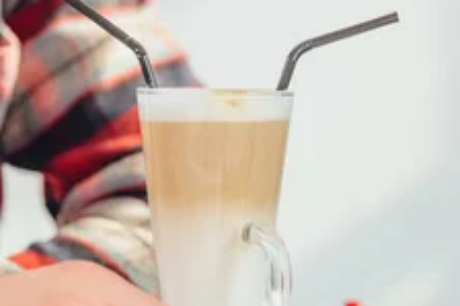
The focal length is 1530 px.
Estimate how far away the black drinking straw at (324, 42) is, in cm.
89.0
